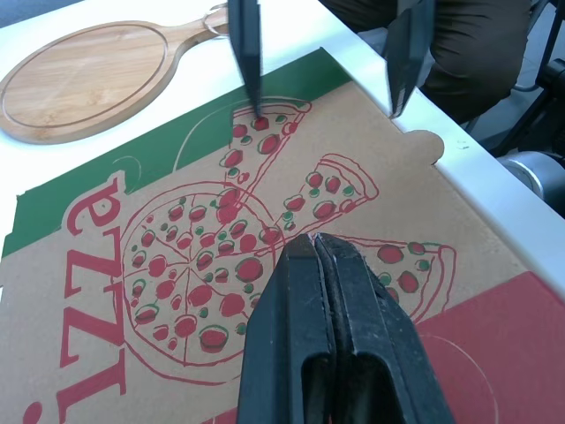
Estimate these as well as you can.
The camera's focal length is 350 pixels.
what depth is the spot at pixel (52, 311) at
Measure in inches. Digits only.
6.3

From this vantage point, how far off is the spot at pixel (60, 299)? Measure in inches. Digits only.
6.4

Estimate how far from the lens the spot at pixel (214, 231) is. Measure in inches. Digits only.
6.1

